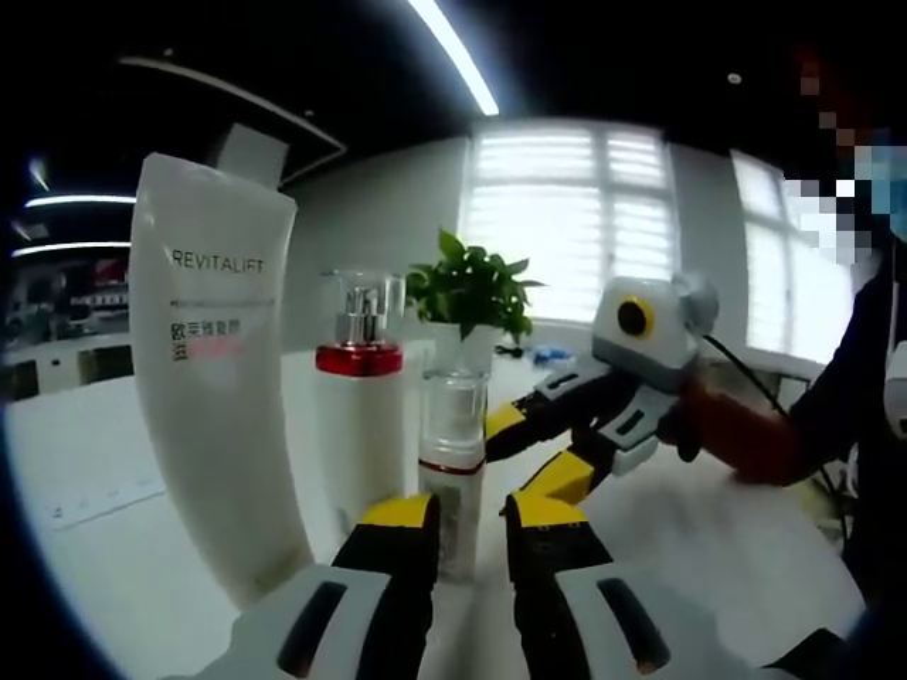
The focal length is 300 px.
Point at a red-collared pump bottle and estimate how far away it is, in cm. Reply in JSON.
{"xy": [360, 353], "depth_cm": 12.9}
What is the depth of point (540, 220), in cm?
212.0
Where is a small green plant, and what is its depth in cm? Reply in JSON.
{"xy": [471, 289], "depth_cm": 72.1}
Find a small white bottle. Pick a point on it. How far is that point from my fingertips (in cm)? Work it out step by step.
Where the fingertips would meet: at (461, 474), depth ≈ 12.4 cm
Small white bottle: at (451, 442), depth ≈ 12.3 cm
Forward = object depth - fingertip depth = 12.3 - 12.4 = -0.1 cm
Right of the fingertips ≈ -0.4 cm
Down from the fingertips ≈ -1.5 cm
Distance = √(forward² + right² + down²) = √((-0.1)² + (-0.4)² + (-1.5)²) = 1.6 cm
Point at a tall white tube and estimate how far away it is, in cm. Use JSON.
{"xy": [218, 403], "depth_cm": 5.7}
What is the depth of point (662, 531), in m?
0.169
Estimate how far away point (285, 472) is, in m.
0.083
